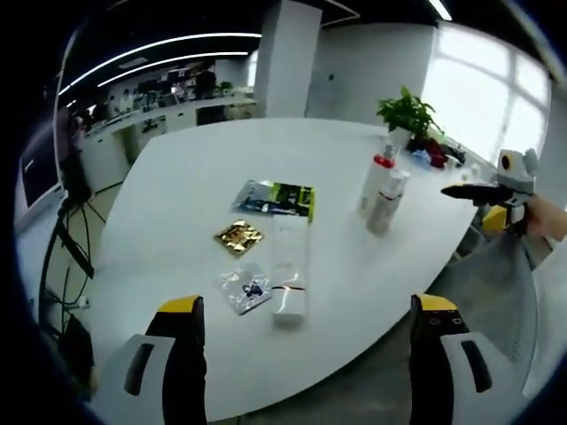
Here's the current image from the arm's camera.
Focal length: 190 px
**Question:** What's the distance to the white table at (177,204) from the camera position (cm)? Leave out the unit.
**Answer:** 33.9

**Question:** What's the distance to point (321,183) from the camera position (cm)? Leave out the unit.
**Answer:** 46.4

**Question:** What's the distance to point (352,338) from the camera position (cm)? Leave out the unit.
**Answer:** 19.1

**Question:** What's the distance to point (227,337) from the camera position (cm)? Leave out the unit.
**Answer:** 17.3

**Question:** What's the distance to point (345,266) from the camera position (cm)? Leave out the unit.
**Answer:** 27.9

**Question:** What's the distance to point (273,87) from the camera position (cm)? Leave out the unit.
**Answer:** 222.7

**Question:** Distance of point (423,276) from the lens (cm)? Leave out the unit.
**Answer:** 27.1

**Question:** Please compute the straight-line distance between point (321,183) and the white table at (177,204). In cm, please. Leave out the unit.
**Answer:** 34.4

